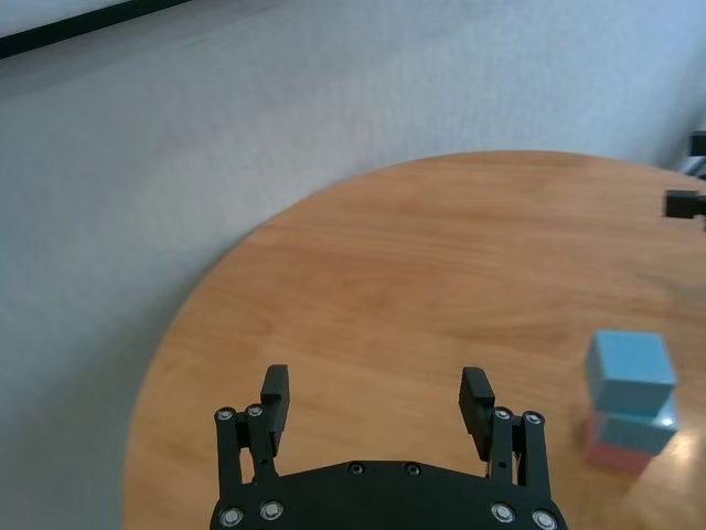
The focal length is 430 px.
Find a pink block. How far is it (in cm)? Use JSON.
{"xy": [629, 460], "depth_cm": 24.4}
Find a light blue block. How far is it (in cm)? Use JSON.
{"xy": [631, 431], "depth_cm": 22.3}
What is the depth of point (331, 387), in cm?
33.5
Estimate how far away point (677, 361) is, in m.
0.299
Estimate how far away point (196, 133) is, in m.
0.427
